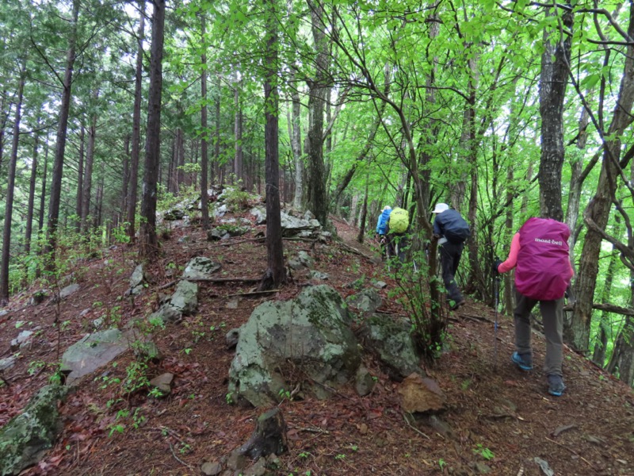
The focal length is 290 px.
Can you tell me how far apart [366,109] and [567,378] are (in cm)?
598

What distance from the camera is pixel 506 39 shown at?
3.68 metres

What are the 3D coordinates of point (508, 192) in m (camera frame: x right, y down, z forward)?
(4.55, -1.08, 6.83)

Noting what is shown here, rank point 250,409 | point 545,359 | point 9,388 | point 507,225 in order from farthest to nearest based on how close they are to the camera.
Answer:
point 507,225 → point 9,388 → point 545,359 → point 250,409

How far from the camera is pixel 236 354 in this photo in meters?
3.38

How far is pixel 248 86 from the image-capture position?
398cm

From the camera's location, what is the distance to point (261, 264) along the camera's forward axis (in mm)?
6578

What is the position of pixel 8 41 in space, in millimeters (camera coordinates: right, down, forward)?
(-10381, -6597, 9656)

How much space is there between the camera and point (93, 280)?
25.2 ft

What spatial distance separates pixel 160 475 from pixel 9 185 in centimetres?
1526

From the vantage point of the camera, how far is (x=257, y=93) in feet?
15.0

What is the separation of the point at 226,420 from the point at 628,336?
653 inches

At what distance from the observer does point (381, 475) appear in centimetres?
233

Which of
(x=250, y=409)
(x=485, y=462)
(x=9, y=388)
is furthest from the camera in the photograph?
(x=9, y=388)

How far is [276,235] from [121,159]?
59.1 ft

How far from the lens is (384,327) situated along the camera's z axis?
3850mm

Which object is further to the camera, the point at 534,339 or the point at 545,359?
the point at 534,339

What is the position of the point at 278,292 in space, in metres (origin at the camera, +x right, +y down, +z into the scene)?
(-0.70, 0.99, 5.23)

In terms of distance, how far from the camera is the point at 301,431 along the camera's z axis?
270cm

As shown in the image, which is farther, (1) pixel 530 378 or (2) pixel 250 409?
(1) pixel 530 378

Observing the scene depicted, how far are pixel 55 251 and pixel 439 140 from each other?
909 cm

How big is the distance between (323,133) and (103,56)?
9531mm

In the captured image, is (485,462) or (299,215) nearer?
(485,462)
